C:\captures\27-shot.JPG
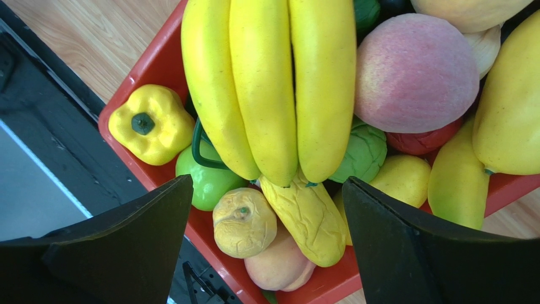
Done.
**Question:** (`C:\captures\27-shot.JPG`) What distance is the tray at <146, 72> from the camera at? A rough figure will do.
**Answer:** Approx. 26 cm.

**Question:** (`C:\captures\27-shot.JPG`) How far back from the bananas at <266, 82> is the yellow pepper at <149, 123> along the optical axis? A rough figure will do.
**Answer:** Approx. 9 cm.

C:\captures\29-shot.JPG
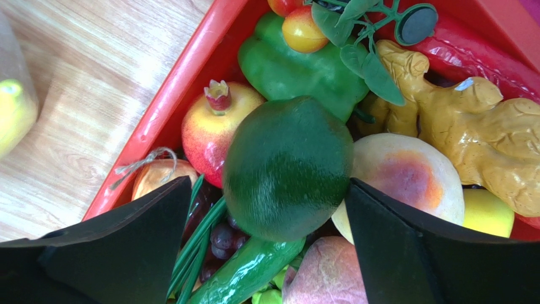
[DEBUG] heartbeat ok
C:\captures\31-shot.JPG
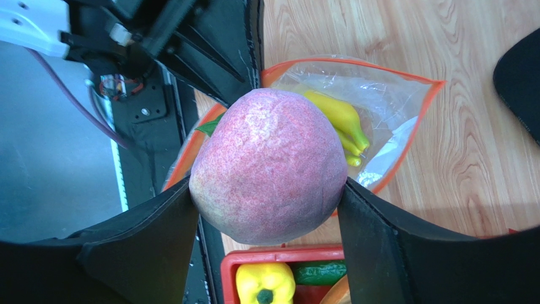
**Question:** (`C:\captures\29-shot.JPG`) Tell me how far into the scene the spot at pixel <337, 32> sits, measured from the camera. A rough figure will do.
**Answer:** Approx. 13 cm.

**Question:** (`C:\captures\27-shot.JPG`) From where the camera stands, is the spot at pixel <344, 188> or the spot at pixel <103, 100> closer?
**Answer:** The spot at pixel <344, 188>.

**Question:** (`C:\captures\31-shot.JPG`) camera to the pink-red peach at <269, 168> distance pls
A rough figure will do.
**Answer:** Approx. 11 cm.

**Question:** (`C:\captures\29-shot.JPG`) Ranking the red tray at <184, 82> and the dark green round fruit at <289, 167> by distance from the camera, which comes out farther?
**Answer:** The red tray.

